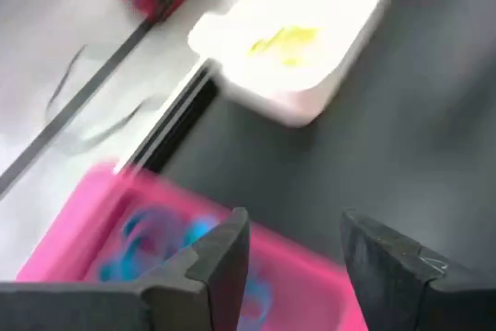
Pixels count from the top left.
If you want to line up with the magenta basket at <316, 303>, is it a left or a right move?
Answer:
Right
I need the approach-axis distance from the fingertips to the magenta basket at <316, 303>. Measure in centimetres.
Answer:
About 10.4 centimetres
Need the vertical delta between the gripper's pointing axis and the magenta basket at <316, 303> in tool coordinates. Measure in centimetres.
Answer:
Down by 14.1 centimetres
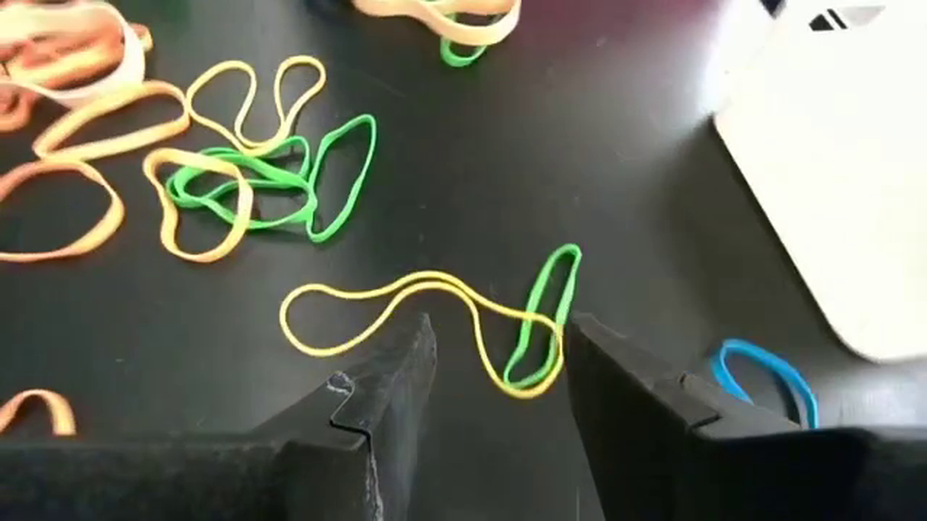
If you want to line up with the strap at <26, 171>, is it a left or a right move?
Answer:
Left
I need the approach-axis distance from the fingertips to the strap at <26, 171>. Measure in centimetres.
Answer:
About 13.2 centimetres
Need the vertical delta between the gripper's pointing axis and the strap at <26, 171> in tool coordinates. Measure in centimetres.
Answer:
Up by 1.5 centimetres
